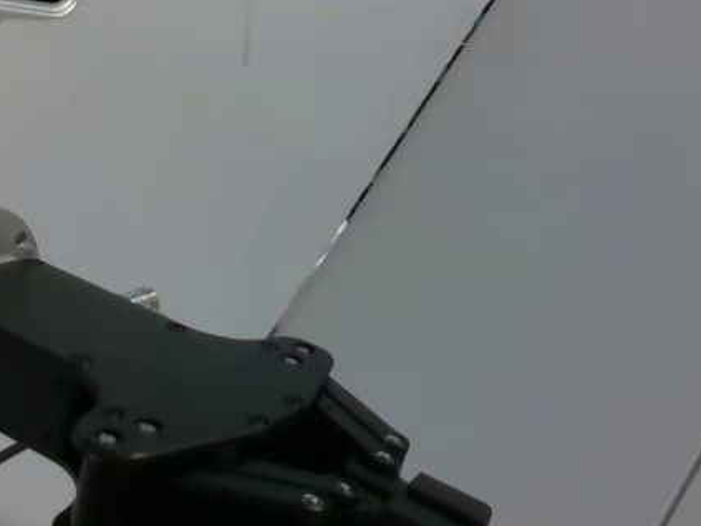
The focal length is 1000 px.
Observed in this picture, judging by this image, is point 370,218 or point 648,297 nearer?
point 648,297

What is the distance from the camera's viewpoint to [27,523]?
0.875 m

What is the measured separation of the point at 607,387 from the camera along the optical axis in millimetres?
695

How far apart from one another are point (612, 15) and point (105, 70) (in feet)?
1.352

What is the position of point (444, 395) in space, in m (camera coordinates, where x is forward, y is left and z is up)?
(0.780, -0.073, -0.103)

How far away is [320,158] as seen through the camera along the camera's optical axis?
0.926 m

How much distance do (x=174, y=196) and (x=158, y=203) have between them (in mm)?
16

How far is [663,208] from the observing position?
0.736 m

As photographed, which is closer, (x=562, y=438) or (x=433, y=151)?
(x=562, y=438)

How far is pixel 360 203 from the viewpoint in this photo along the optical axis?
3.030 feet

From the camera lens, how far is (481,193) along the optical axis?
0.860 metres

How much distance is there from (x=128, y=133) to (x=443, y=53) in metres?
0.312

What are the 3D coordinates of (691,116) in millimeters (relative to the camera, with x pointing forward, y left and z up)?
(751, -252, 108)

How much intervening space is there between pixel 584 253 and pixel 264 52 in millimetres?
324

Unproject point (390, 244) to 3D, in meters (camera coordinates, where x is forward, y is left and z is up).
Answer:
(0.903, -0.036, 0.016)

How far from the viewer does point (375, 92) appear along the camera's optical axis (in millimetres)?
935

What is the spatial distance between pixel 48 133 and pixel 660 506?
1.718 feet

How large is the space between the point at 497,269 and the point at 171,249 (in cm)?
28.3

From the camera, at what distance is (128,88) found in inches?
32.06

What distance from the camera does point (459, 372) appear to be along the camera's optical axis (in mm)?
783
